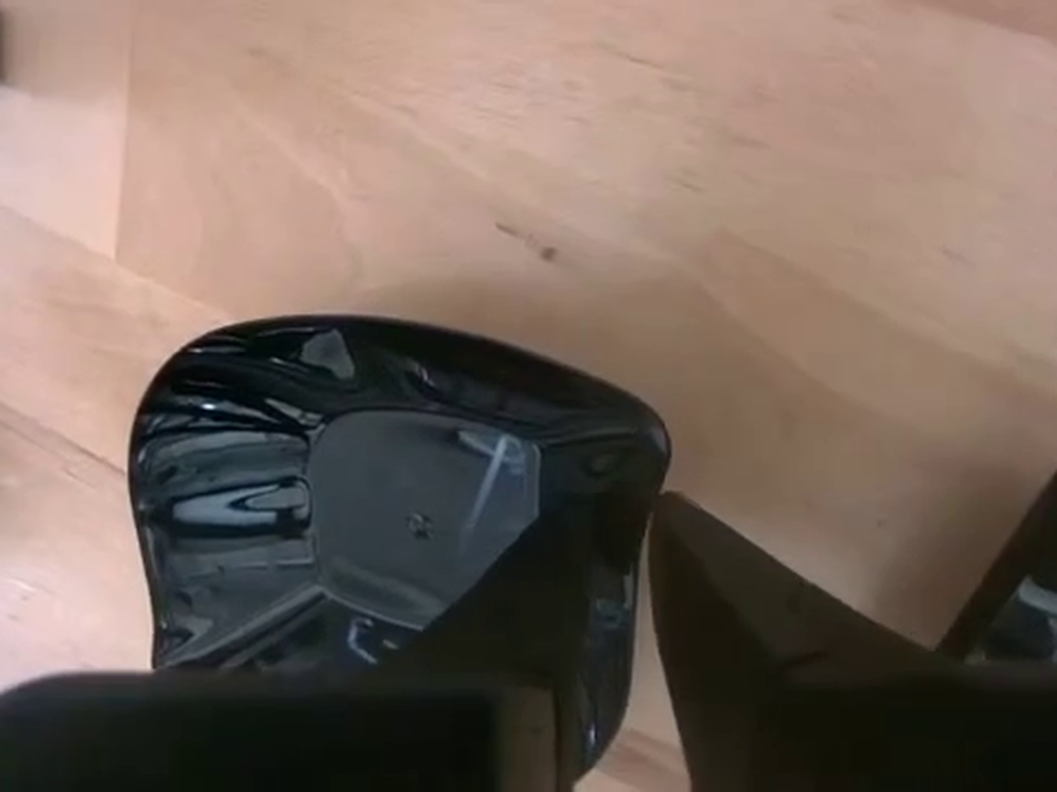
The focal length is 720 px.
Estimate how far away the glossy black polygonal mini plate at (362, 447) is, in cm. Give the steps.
True size ~ 7.6 cm
Opposite edges: (131, 459), (635, 576)
Apparent size = sqrt((635 - 131)**2 + (576 - 459)**2) = 517 px
Depth = focal length * true size / apparent size = 720 * 7.6 / 517 = 10.6 cm
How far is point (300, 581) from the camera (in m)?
0.104
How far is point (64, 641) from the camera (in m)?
0.176
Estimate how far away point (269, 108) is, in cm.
11.7
